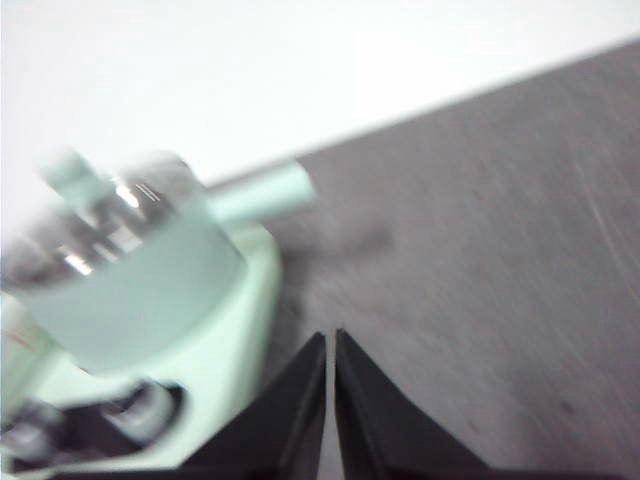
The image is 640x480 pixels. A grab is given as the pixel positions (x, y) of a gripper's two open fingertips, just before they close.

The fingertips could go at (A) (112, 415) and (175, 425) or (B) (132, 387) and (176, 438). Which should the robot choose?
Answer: A

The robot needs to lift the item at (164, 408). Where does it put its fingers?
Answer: [[98, 431], [193, 395]]

